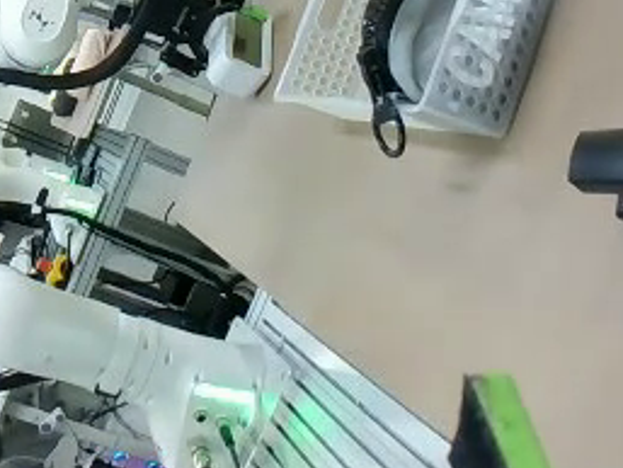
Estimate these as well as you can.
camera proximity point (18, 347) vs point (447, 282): point (447, 282)
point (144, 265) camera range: 279.8 cm
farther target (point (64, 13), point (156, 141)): point (156, 141)
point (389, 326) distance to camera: 63.9 cm
